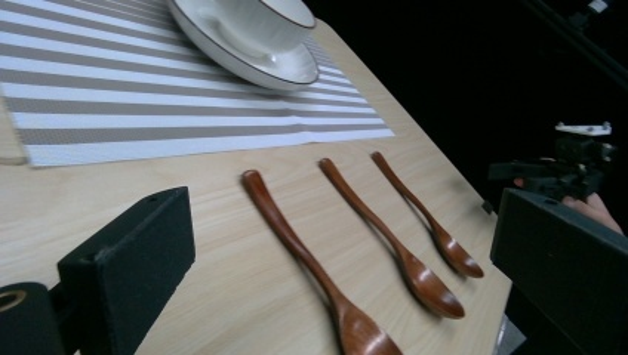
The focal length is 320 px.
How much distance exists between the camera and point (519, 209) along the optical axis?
0.083 m

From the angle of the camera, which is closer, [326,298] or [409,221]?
[326,298]

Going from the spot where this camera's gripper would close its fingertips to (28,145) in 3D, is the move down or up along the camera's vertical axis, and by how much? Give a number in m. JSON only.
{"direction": "up", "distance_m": 0.024}

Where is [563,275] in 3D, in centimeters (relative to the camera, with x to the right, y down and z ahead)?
(5.6, 2.2, 7.1)

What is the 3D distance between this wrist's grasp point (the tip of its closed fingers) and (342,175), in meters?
0.221

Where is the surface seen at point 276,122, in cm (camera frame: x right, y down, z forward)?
(-3.8, -5.6, 32.1)

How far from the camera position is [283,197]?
25.4 cm

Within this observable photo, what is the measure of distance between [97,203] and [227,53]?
0.173 meters

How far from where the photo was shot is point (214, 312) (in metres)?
0.164

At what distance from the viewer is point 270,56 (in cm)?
38.0

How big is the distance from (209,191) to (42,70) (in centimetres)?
12.4

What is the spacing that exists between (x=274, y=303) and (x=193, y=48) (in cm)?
25.7

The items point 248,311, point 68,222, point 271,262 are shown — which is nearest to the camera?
point 68,222

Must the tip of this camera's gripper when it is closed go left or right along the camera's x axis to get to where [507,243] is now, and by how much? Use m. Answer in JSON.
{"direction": "right", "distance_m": 0.043}

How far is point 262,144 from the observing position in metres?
0.283

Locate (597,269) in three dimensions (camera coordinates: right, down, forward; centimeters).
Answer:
(5.8, 1.9, 6.5)

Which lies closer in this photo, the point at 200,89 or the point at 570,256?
the point at 570,256

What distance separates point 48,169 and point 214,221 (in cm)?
8.7

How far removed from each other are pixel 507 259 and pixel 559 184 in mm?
429

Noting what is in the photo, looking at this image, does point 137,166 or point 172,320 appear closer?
point 172,320

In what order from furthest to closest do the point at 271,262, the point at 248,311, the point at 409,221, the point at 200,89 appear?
the point at 409,221, the point at 200,89, the point at 271,262, the point at 248,311

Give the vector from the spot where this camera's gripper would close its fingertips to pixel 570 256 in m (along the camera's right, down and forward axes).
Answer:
(0.047, 0.010, -0.044)

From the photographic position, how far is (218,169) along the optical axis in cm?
23.1

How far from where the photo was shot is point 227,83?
0.310m

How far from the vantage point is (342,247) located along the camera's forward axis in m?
0.259

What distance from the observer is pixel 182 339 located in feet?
0.484

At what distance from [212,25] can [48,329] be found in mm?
334
